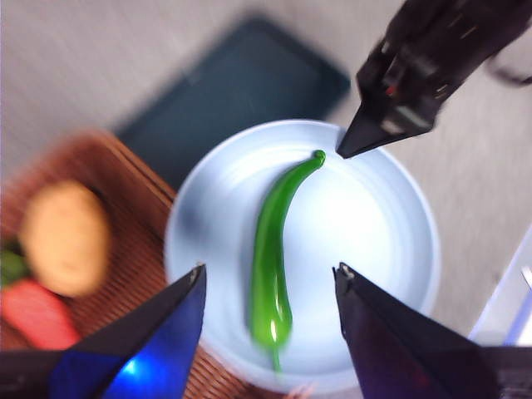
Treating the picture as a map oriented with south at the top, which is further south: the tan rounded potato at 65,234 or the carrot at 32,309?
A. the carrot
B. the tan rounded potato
B. the tan rounded potato
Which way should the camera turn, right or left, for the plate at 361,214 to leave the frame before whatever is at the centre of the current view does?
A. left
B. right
A. left
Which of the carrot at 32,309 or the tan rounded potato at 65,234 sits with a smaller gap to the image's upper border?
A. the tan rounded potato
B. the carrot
A. the tan rounded potato
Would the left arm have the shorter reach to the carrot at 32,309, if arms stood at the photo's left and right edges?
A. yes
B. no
A. yes
